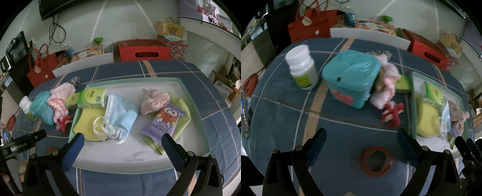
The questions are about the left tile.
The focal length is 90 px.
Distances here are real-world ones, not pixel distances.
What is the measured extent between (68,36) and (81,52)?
25.9cm

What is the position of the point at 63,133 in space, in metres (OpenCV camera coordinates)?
(-0.149, 0.069, 0.197)

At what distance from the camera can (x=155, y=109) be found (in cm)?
16.9

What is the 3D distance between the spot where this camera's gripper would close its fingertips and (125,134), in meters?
0.058

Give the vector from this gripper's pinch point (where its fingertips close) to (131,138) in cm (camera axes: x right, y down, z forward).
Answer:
(1.9, 3.0, 5.8)

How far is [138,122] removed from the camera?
8.17 inches

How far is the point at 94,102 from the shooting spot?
0.617 feet

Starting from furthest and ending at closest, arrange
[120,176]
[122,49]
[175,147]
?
[122,49] > [120,176] > [175,147]

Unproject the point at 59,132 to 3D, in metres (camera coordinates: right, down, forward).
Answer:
(-0.177, 0.073, 0.214)

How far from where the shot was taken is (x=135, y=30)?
56.1 cm

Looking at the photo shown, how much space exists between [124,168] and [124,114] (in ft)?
0.355

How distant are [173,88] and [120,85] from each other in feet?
0.545

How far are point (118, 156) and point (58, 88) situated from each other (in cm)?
25.6

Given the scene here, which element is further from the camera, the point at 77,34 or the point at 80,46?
the point at 80,46

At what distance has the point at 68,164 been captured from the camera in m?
0.062

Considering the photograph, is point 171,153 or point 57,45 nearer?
point 171,153

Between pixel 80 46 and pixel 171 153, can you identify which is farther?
pixel 80 46

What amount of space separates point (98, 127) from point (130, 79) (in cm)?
16.7

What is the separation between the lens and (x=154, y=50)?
47.3 centimetres

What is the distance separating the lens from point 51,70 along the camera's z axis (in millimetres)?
460

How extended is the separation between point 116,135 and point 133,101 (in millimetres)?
112

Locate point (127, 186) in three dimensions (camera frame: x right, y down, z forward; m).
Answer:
(0.011, 0.149, 0.125)

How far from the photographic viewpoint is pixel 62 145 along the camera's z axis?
0.618ft

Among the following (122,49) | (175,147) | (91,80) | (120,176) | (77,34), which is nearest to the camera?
(175,147)

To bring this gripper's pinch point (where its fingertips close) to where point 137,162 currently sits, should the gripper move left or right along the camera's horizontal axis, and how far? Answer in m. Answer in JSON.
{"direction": "right", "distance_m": 0.028}

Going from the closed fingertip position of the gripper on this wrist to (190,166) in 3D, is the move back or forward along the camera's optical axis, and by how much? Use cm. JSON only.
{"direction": "back", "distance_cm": 8.3}

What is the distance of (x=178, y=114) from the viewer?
0.167 meters
